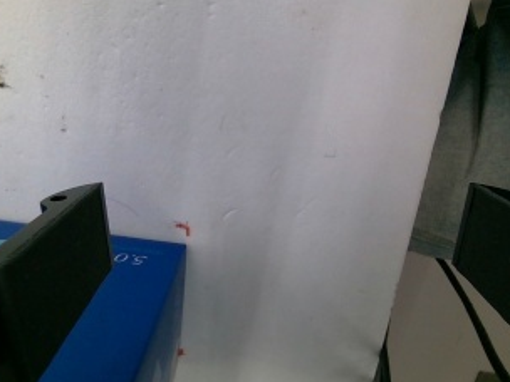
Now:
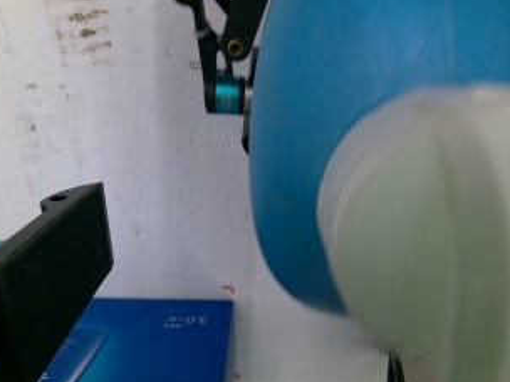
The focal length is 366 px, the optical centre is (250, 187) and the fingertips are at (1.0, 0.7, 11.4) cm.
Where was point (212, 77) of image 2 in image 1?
out of view
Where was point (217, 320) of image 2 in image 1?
[158, 263]
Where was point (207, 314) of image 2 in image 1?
[147, 254]
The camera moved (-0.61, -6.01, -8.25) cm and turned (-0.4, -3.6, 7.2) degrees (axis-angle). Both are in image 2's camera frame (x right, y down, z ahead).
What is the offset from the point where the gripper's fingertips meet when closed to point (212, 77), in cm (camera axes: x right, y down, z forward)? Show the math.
Match in image 1: out of view, so can't triangulate
Depth ≈ 13.3 cm
Right of the camera = (x − centre x) × depth / focal length = (212 − 250) × 13.3 / 366 = -1.4 cm
Down from the camera = (y − centre y) × depth / focal length = (77 − 187) × 13.3 / 366 = -4.0 cm
From the fingertips = (right, down, depth) − fingertips = (-1.4, -4.0, 13.3) − (1.0, 0.7, 11.4) = (-2.4, -4.7, 1.9) cm
Is that point where the fingertips would close? no
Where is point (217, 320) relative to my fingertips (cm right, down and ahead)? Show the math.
Match in image 1: (158, 263)
Lens distortion: small
With the camera's turn undone = (158, 263) rotated by (0.4, 3.6, -7.2) degrees = (192, 269)
Shift in y = 269 − 320 = -51 px
Pixels from centre = 269 − 187 = 82 px
Depth = (focal length × move down − pixels from centre × move ahead) / shift = (366 × (-6.01) − 82 × (-8.25)) / (-51) = (-2199.66 − (-676.5)) / (-51) = -1523.16 / (-51) = 29.9 cm
Right of the camera = (x − centre x) × depth / focal length = (217 − 250) × 29.9 / 366 = -2.7 cm
Down from the camera = (y − centre y) × depth / focal length = (320 − 187) × 29.9 / 366 = 10.9 cm
From the fingertips = (right, down, depth) − fingertips = (-2.7, 10.9, 29.9) − (1.0, 0.7, 11.4) = (-3.7, 10.2, 18.5) cm
Is that point where the fingertips would close? no
